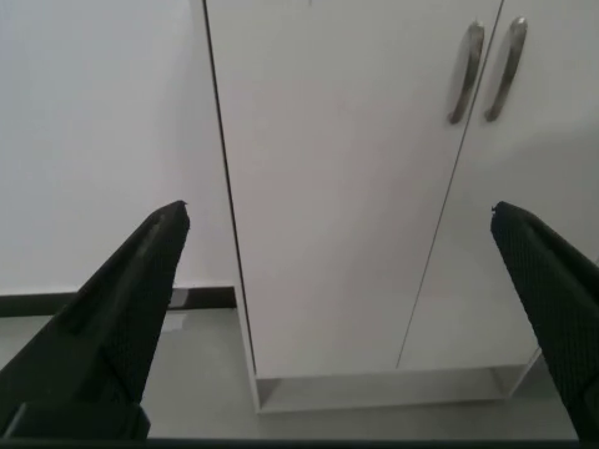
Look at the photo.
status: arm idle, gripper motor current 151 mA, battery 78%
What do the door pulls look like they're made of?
They look like metal.
Distance of point (54,215) from the lens?
Its depth is about 60.9cm.
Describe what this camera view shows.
A pair of tall white doors with curved pulls stands next to a plain white wall, with dark gripper fingers reaching in from both sides.
At what distance from the camera does the handles @ (473,72) appear?
The camera is 28.3cm from the handles @ (473,72).
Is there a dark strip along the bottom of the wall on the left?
Yes, there is.
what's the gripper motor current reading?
The gripper motor current is 151 mA.
